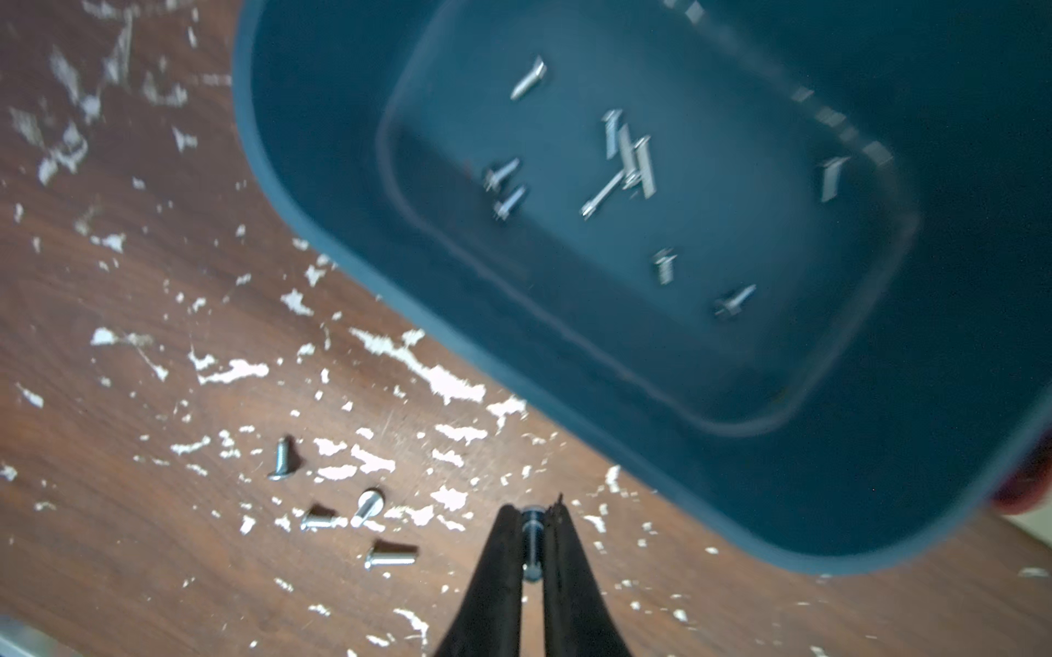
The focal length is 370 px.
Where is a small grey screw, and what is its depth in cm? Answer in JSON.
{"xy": [502, 208], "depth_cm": 15.9}
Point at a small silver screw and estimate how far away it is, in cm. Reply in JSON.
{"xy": [611, 115], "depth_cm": 15.9}
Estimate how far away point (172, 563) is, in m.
0.188
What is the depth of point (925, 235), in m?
0.153
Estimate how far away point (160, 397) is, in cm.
18.0
